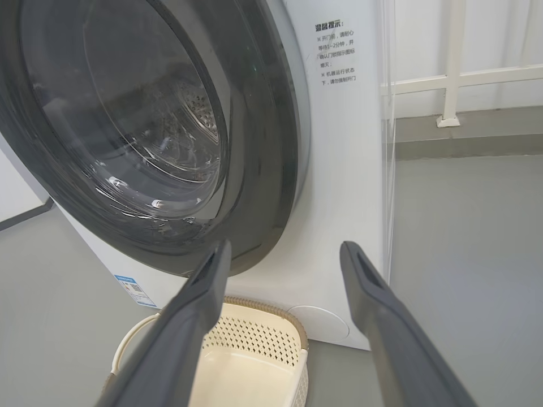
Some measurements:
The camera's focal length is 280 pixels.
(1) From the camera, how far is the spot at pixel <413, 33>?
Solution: about 0.833 meters
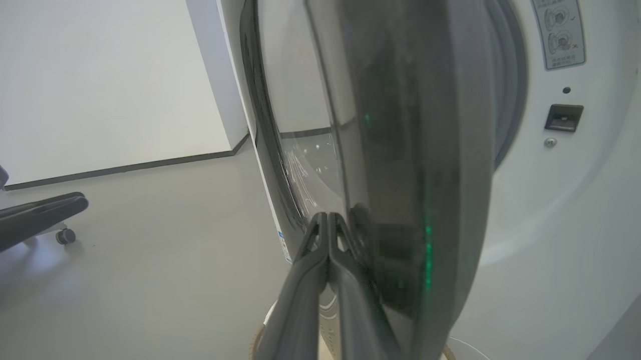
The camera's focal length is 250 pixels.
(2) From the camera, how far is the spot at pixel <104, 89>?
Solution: about 1.278 meters
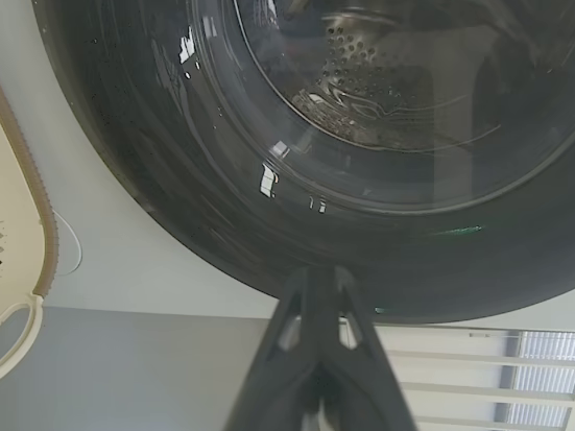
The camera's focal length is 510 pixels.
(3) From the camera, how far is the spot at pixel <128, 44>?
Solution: about 0.350 meters
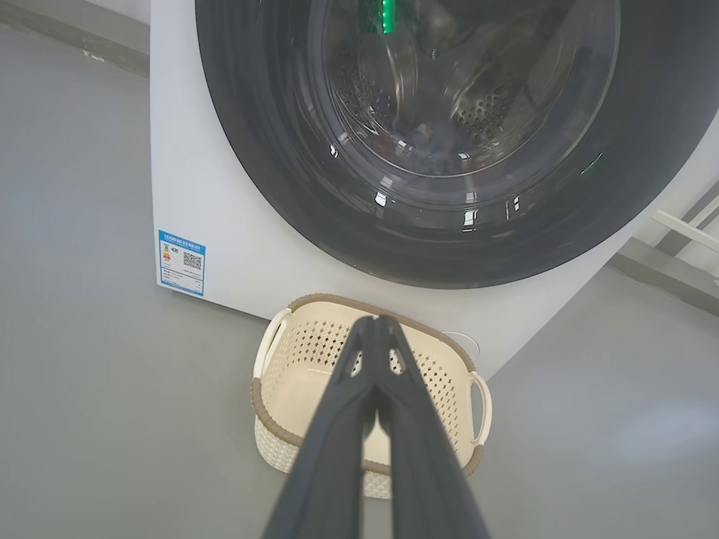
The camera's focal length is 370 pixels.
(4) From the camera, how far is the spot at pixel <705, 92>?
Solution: about 0.273 meters
